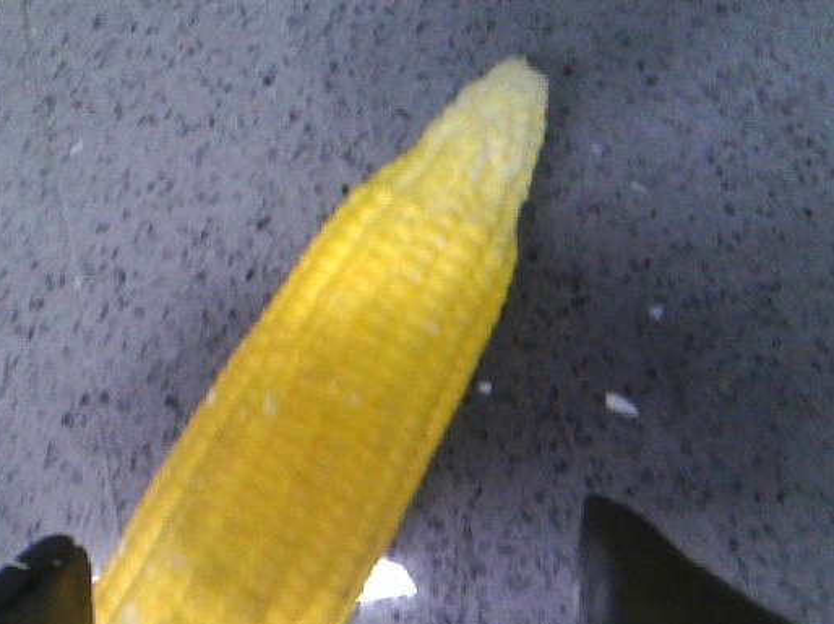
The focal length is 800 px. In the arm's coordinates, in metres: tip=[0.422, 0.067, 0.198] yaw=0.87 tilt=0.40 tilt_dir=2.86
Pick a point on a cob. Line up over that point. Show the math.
Cob: pixel (322, 436)
Where the gripper would land: (377, 536)
Error right in the picture ≈ -0.010 m
Error up in the picture ≈ 0.019 m
Picture right, in the arm's axes = (cos(yaw), sin(yaw)) = (cos(0.87), sin(0.87)) = (0.645, 0.764)
Picture up, in the arm's axes = (-sin(yaw), cos(yaw)) = (-0.764, 0.645)
Move = error right × picture right + error up × picture up = -0.010 × (0.645, 0.764) + 0.019 × (-0.764, 0.645) = (-0.021, 0.005) m
Target = tip + move = (0.422, 0.067) + (-0.021, 0.005) = (0.401, 0.072) m
Length of the move = √((-0.021)² + 0.005²) = 0.022 m
Lined up already (within 0.02 m)? 0.022 ≥ 0.02, so no
